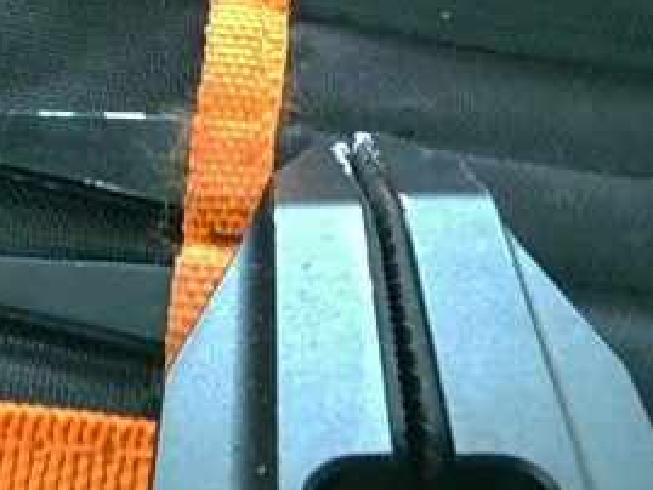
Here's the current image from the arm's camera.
Along the camera's viewing axis, the surface at (214, 86) is 107 mm out.
From where the picture was taken, the surface at (127, 212) is about 102 mm away.
The surface at (100, 396) has a depth from the camera of 94 mm.
The distance from the camera to the surface at (615, 52) comes out to 119 mm.
distance from the surface at (127, 212) to the surface at (100, 396) is roughly 20 mm
From the camera's viewpoint, the closer of the surface at (423, 326) and the surface at (484, 86) is the surface at (423, 326).
